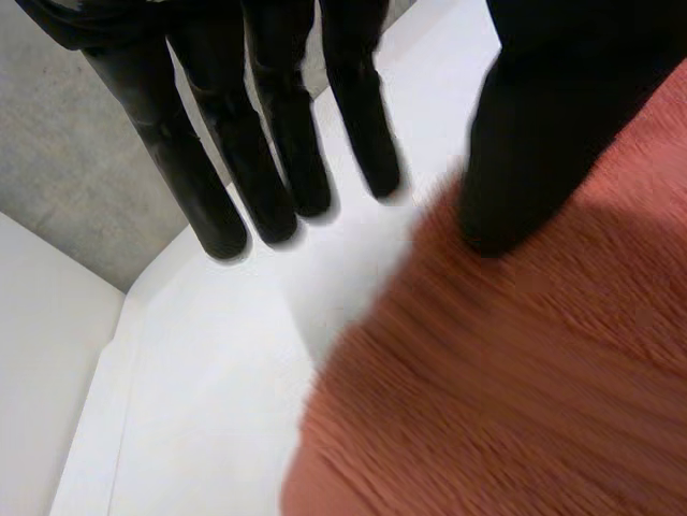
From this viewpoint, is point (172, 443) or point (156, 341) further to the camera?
point (156, 341)

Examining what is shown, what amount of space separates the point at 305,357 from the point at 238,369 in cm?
5.8

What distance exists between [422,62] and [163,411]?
0.36m

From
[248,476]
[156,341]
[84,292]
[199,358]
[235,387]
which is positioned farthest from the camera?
[84,292]

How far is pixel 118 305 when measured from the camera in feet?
1.86

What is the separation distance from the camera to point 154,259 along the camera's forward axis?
61.9 cm

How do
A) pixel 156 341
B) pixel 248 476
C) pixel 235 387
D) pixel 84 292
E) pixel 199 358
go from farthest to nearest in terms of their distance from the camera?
pixel 84 292
pixel 156 341
pixel 199 358
pixel 235 387
pixel 248 476

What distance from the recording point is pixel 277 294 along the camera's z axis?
0.910 feet

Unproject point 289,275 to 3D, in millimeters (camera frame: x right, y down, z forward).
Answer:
(-37, 9, 283)

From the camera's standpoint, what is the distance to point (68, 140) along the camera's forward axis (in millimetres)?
529

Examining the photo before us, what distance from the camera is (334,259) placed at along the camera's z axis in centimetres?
25.8

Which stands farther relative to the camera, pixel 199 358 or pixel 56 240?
pixel 56 240

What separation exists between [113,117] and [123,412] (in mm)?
391

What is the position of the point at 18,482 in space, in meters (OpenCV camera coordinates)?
(-0.230, 0.155, 0.295)

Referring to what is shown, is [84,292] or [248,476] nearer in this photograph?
[248,476]

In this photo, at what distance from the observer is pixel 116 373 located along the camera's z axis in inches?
15.25

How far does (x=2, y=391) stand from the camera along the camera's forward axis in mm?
340

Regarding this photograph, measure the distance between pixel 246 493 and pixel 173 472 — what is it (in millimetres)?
70

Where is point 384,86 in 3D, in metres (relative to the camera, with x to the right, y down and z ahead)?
(0.040, -0.175, 0.419)

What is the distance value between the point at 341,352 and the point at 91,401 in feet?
1.01

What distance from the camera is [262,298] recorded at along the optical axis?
288mm

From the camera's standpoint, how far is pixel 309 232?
1.012ft

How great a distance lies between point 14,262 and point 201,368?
1.142 feet
